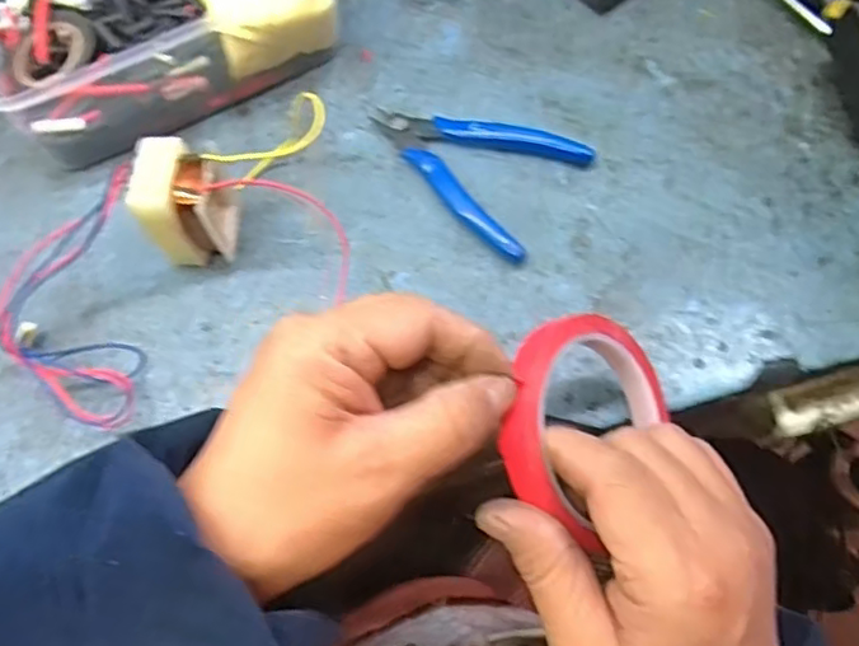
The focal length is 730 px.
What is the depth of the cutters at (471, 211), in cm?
40.5
